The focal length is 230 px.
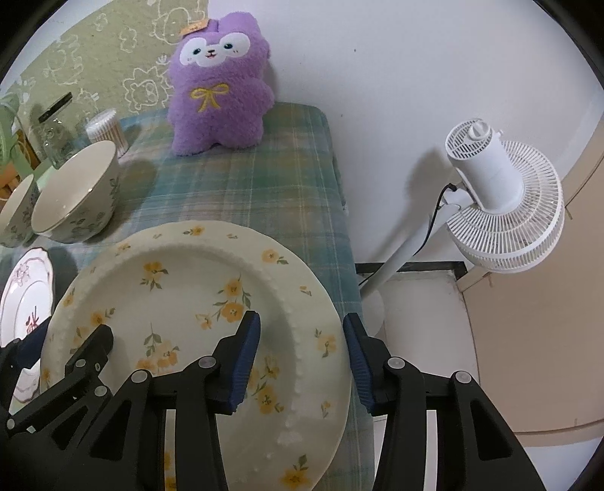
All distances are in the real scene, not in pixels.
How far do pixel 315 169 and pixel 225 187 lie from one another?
0.102 metres

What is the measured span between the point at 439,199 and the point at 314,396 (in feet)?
1.308

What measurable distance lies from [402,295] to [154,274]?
1.039 m

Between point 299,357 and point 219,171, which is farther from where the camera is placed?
point 219,171

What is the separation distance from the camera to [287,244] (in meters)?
0.200

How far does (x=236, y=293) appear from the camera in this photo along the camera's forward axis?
0.145 metres

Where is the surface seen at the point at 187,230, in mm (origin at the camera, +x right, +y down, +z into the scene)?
(-81, -21, 153)

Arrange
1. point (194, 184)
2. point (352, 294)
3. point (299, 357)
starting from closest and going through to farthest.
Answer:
1. point (299, 357)
2. point (352, 294)
3. point (194, 184)

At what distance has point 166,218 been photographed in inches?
8.06

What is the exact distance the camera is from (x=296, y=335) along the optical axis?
11.1 centimetres

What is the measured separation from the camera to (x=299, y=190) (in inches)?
9.18

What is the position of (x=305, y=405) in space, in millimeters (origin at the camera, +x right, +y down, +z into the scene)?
(2, 66, 91)

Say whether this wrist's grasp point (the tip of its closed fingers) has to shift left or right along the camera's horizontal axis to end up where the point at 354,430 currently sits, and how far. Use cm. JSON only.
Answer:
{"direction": "right", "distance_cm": 3.8}

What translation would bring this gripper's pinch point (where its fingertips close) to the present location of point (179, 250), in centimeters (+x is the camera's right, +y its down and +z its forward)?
(-8.4, -4.2, 1.6)

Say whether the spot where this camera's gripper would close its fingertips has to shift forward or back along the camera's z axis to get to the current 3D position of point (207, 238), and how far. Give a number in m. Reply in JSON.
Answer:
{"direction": "forward", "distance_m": 0.021}

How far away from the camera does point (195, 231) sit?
0.153 meters

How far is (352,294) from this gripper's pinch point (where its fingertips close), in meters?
0.068

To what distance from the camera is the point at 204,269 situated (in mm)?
148

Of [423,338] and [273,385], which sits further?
[423,338]

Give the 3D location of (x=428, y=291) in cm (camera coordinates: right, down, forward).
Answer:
(62.4, 15.7, 101.1)

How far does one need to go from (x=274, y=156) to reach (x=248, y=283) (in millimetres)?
180

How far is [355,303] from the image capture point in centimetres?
18.1

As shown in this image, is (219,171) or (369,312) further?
(369,312)

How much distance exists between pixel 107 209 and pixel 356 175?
49.9 cm

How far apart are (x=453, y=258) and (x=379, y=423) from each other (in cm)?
82.7

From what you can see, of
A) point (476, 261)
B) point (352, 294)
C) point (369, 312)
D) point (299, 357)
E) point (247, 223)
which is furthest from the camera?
point (369, 312)

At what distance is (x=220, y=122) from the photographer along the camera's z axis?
0.736ft
